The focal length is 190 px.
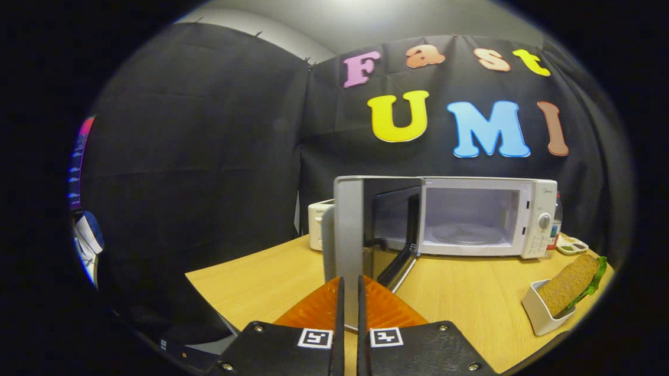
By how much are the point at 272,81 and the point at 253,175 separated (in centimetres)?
64.3

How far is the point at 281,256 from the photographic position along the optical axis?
0.57 meters

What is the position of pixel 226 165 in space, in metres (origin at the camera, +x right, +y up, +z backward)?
(-0.487, 0.123, -0.772)

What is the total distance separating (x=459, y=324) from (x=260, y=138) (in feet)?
3.53

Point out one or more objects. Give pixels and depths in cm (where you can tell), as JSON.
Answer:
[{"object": "white microwave", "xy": [533, 218]}, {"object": "small white holder", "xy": [537, 312]}, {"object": "small tray", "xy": [571, 245]}, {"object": "white toaster-like appliance", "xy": [317, 224]}, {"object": "wooden table", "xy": [466, 295], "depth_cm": 25.2}, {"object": "bottle", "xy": [556, 221]}]

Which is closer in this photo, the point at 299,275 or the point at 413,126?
the point at 299,275

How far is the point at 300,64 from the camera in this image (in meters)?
1.10

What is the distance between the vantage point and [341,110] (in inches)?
39.89

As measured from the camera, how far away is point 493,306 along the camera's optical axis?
18.5 cm

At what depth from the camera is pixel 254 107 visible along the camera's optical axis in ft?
2.84

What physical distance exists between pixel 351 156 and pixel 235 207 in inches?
24.91

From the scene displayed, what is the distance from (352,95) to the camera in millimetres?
984

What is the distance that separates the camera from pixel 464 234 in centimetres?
48.1

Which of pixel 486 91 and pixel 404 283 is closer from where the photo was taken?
pixel 404 283

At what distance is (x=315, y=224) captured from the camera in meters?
0.57

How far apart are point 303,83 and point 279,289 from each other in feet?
4.37

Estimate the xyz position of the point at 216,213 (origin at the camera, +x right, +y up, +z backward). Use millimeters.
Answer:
(-518, -117, -726)

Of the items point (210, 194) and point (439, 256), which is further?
point (210, 194)
